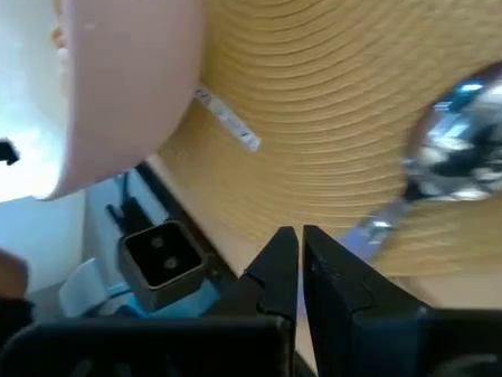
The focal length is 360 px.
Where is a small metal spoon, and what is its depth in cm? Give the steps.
Position in the image: (485, 132)
Opposite edges: (422, 117), (487, 197)
Size in the image = sqrt((487 - 422)^2 + (197 - 117)^2) = 103 px
Real size ≈ 3.4 cm
Distance = focal length * real size / size in the image = 360 * 3.4 / 103 = 11.9 cm
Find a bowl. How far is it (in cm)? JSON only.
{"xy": [85, 44], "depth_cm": 11.5}
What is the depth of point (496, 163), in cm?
11.5
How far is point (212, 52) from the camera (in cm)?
20.4
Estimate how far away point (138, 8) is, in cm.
12.7
